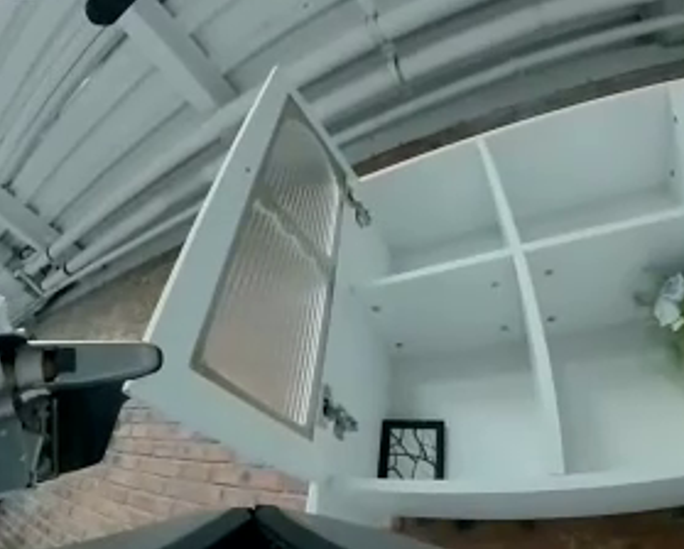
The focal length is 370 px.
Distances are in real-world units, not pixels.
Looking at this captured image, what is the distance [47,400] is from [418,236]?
869 millimetres

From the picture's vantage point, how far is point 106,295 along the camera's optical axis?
6.937ft

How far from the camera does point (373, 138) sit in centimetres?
148.8

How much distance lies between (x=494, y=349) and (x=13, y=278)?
11.476 feet

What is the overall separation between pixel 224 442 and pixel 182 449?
2.728 feet

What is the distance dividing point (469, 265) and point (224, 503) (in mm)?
788

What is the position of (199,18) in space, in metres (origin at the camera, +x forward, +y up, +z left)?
(1.431, 1.161, 0.570)

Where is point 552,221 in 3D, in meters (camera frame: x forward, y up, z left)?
(0.839, 0.129, -0.487)

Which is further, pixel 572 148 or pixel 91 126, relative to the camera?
pixel 91 126

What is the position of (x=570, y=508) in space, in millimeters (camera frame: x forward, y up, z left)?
(420, -299, -325)

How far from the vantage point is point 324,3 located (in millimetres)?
1409

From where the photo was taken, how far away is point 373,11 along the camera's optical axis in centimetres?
113.2

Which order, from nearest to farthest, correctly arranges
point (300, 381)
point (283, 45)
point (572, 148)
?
1. point (300, 381)
2. point (572, 148)
3. point (283, 45)

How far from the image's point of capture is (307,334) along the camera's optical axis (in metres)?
0.497

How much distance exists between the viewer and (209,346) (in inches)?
13.16

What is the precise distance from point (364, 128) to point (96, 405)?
1.376 metres

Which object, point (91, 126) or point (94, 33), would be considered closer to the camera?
point (94, 33)

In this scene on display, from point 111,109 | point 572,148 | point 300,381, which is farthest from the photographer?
point 111,109

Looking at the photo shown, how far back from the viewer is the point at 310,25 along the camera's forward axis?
1.478 m

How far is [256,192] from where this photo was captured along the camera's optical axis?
1.592 feet

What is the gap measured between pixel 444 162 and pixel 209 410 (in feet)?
2.282

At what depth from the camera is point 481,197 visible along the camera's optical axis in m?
0.847

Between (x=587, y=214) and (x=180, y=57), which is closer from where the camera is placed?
(x=587, y=214)
